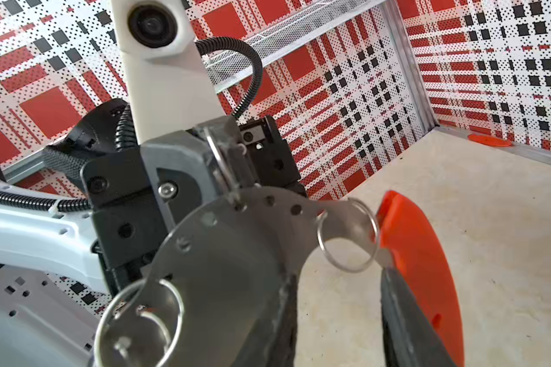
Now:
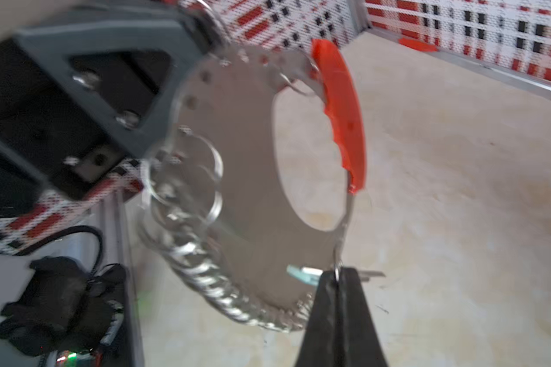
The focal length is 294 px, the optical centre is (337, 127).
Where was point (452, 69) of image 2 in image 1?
[532, 165]
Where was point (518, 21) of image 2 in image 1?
out of view
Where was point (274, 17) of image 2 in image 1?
[348, 122]
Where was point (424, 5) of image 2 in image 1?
[491, 103]
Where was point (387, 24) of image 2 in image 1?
[455, 122]
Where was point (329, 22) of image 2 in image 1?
[397, 123]
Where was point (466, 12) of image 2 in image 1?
[537, 108]
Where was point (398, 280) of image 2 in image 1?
out of view
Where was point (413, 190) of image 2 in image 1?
[502, 303]
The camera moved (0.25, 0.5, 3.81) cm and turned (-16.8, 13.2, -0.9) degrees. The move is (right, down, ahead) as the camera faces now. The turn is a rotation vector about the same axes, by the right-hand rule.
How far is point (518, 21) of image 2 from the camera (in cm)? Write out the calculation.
Match in image 1: out of view, so can't triangulate
Depth by eye ≈ 53.9 cm
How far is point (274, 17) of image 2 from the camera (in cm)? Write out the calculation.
Match in image 1: (348, 122)
Lens distortion: small, but non-square pixels can throw off triangulation
Depth by eye ≈ 73.4 cm
